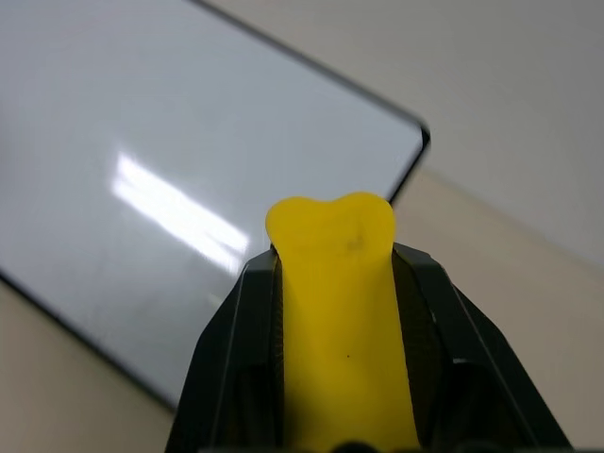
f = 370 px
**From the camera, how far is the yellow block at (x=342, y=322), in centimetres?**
Roughly 8.6 cm.

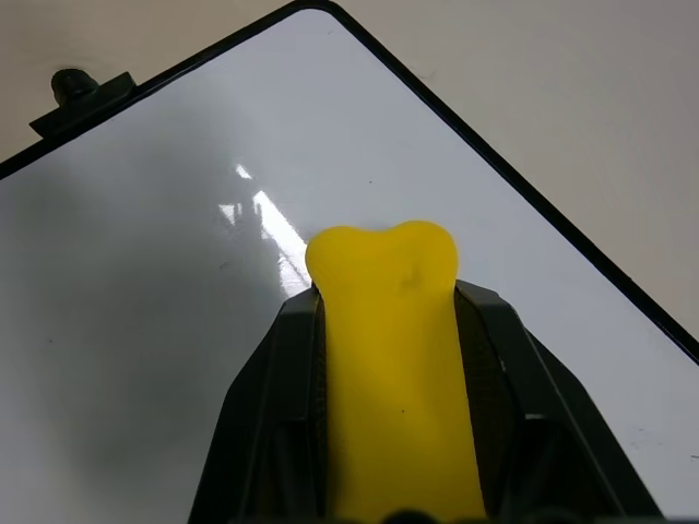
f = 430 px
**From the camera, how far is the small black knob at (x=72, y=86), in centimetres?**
Roughly 12.0 cm.

